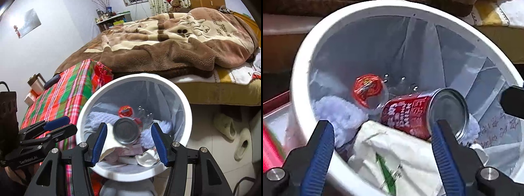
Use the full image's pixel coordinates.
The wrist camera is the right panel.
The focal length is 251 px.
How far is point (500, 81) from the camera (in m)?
0.28
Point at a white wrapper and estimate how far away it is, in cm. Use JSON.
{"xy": [395, 162], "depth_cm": 18.4}
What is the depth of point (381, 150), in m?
0.19
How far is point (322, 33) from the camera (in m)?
0.22
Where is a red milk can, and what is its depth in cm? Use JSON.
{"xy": [420, 109], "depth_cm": 20.7}
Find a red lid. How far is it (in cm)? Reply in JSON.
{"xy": [367, 87], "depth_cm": 27.4}
